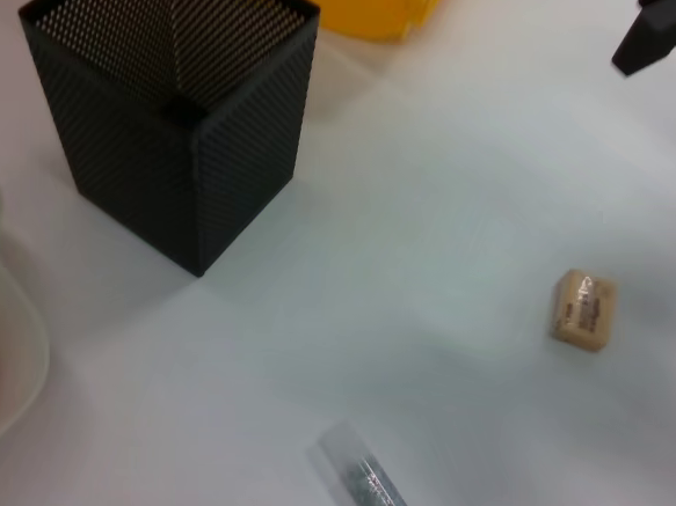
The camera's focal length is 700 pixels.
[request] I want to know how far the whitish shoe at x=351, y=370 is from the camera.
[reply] I can't find the whitish shoe in this picture.
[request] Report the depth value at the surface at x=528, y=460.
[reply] 11.4 in
